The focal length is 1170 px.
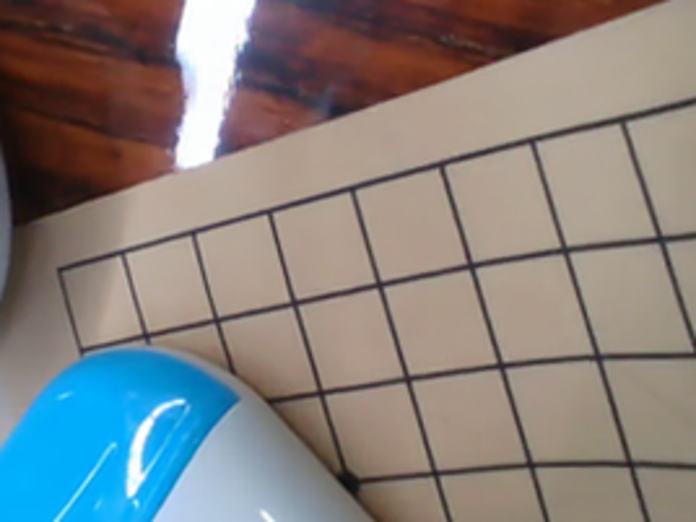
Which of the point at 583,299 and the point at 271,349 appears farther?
the point at 271,349

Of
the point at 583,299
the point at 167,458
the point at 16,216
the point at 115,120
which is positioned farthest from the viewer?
the point at 16,216

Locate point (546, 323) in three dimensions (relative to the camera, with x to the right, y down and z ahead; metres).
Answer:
(0.039, 0.012, 0.234)

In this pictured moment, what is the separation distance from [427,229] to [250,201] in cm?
4.5

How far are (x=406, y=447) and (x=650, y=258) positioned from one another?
0.077 meters

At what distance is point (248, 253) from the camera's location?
27.2 centimetres

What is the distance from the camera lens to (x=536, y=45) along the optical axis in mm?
236

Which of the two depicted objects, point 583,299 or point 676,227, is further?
point 583,299

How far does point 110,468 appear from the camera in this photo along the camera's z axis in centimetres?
26.8

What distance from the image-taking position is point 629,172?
210 mm

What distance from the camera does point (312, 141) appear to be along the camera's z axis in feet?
0.849

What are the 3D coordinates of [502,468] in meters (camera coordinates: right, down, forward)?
(0.033, 0.044, 0.251)

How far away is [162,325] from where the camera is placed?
288 millimetres

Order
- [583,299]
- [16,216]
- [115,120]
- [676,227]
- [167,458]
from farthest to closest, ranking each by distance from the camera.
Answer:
[16,216] > [115,120] > [167,458] > [583,299] > [676,227]

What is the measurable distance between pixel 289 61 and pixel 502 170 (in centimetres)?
5.9

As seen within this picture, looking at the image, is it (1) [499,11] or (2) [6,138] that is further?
(2) [6,138]

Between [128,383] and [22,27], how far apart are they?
0.096 m

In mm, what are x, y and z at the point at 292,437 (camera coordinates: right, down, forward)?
(-13, 41, 269)

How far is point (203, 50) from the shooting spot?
0.892 feet

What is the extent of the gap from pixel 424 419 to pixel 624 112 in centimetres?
8.5

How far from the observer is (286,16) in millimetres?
260

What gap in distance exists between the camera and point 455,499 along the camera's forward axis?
0.259m

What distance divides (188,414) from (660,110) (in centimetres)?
12.3
